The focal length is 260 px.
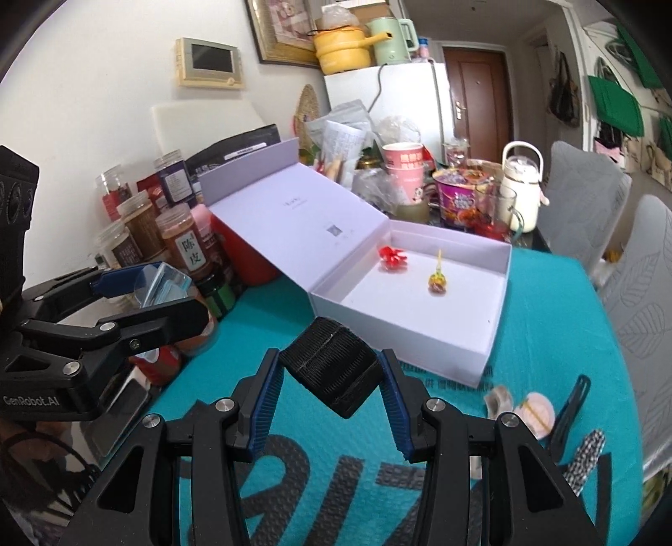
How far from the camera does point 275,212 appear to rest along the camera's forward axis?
38.8 centimetres

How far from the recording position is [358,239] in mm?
395

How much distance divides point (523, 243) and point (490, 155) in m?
3.619

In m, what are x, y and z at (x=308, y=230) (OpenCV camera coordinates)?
(-0.033, -0.085, 0.382)

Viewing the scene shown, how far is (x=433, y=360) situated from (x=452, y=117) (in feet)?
3.303

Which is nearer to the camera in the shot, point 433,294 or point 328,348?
point 328,348

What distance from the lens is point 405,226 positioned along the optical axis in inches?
17.05

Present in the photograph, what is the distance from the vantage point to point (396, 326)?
25.9 cm

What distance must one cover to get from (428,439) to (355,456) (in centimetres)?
18.3

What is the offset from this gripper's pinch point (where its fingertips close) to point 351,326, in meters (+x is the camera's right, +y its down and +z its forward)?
(0.025, 0.012, 0.181)

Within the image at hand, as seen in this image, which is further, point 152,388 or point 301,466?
point 152,388

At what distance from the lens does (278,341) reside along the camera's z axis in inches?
13.74

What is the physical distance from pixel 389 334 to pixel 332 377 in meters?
0.195

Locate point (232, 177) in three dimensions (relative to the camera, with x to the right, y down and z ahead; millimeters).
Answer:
(-161, -179, 378)

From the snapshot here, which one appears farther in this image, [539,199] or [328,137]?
[328,137]

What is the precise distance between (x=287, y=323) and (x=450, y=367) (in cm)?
23.2

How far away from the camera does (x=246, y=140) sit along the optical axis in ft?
1.421

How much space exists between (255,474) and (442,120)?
3.852ft

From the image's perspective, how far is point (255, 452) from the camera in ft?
0.215

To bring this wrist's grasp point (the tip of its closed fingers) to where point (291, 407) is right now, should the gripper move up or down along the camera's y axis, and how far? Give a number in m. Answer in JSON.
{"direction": "down", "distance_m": 0.097}

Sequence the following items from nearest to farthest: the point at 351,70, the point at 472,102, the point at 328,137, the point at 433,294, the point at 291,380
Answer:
the point at 291,380, the point at 433,294, the point at 328,137, the point at 351,70, the point at 472,102

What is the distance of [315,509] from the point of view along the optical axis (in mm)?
169

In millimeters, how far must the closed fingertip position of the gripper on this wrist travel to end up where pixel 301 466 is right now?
161

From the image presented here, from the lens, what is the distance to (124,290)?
0.456 ft

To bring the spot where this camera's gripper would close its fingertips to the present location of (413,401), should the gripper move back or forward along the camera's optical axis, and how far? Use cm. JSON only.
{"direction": "back", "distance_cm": 5.1}

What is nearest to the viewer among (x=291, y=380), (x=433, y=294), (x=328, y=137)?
(x=291, y=380)

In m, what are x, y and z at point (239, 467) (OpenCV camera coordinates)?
(-0.096, 0.189, 0.211)
